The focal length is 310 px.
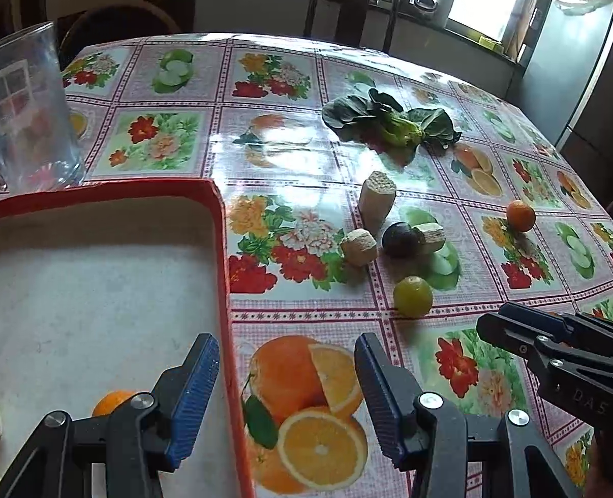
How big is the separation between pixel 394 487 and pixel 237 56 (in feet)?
1.50

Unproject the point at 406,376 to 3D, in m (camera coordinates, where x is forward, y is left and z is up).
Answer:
(0.089, -0.032, -0.040)

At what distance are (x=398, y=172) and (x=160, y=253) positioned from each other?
0.24 metres

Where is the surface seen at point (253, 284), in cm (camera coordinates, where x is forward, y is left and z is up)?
(19.4, 3.3, -2.2)

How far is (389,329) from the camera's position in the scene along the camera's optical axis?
0.628 ft

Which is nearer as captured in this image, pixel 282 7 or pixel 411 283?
pixel 411 283

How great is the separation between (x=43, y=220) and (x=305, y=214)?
0.21 metres

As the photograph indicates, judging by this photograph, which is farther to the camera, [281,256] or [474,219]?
[474,219]

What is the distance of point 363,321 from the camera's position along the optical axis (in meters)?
0.19

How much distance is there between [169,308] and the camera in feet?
0.56

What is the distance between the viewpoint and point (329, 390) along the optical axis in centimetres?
16.0

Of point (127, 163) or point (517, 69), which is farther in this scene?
point (517, 69)

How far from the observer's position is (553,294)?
24.6cm

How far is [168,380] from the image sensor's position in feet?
0.27

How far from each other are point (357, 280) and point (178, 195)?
0.453ft

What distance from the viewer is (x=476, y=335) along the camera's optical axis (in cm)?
20.1

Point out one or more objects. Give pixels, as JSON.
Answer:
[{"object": "orange", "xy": [111, 401]}]

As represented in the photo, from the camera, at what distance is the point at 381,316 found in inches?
7.76
